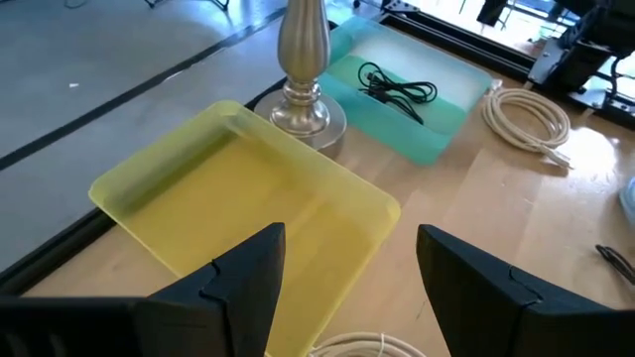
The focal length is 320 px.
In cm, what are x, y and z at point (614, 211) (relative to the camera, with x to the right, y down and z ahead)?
(40.3, 4.1, 43.5)

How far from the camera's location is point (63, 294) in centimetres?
30.3

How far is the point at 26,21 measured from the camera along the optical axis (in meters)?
2.005

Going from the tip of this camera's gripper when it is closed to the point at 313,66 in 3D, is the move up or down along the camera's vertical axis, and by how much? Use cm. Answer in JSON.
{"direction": "up", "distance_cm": 14.5}

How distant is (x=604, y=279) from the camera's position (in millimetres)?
372

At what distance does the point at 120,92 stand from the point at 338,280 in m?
1.842

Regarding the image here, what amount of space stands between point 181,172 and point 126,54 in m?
1.976

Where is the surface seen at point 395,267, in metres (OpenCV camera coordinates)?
(0.083, 0.095, 0.356)

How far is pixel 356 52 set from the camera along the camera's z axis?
599mm

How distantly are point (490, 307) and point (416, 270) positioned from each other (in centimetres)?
30.7

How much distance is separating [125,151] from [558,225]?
1612 mm

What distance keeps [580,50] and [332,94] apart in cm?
42.4

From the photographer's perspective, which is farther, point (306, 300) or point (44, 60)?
point (44, 60)

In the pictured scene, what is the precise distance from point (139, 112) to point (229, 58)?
0.661 m

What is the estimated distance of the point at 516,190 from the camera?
44.0cm

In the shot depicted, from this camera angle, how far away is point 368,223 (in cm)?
38.1

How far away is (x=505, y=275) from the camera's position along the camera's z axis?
0.069m

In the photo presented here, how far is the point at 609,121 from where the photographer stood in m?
0.557

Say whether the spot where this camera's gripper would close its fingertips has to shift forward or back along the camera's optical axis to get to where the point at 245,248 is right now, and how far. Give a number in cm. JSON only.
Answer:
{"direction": "back", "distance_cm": 2.6}

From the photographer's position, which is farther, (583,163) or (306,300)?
(583,163)

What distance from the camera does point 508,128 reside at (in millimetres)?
495

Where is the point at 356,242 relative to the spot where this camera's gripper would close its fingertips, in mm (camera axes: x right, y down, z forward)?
(32, 51, 260)

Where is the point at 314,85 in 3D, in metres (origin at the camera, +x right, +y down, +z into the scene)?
(-0.008, -0.116, 0.386)

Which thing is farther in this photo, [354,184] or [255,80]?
[255,80]

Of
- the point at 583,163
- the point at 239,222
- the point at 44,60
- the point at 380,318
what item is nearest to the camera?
the point at 380,318

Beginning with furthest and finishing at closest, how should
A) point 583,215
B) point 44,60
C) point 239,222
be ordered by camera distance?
point 44,60 > point 583,215 > point 239,222

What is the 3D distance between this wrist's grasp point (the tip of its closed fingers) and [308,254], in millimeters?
254
